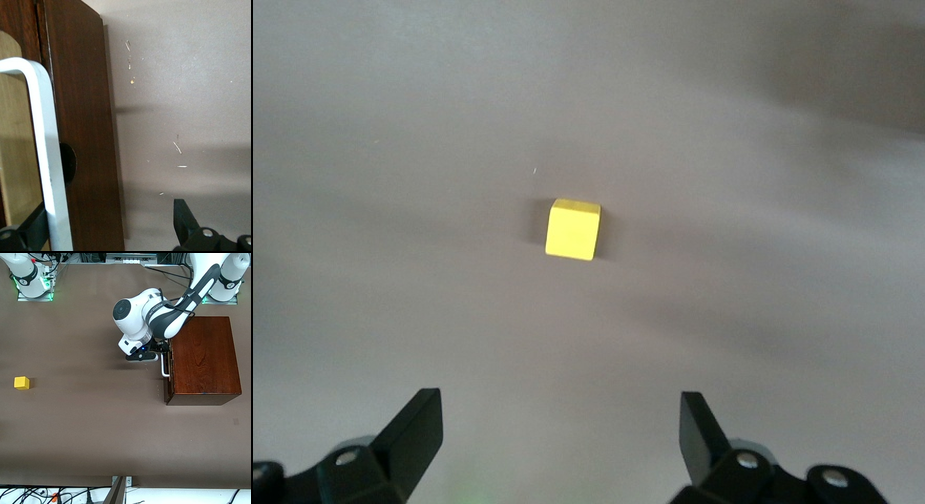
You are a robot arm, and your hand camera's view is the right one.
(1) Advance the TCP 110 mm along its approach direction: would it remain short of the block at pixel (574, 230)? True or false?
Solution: True
